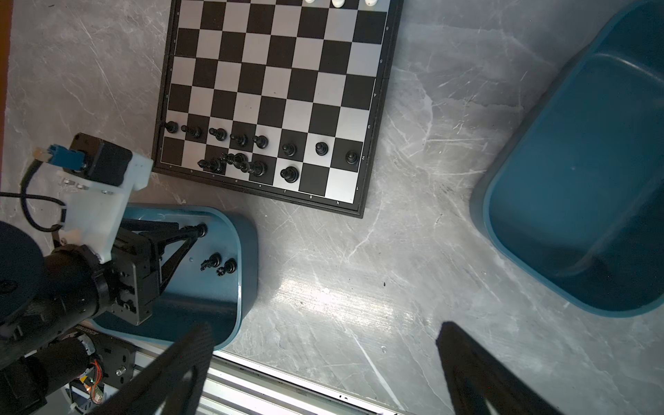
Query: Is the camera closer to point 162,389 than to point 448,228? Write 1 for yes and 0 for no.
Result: 1
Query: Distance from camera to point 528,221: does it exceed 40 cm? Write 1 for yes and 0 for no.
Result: 0
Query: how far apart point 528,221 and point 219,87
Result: 41.5 cm
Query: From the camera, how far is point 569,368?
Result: 26.5 cm
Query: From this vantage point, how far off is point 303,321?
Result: 32.7 cm
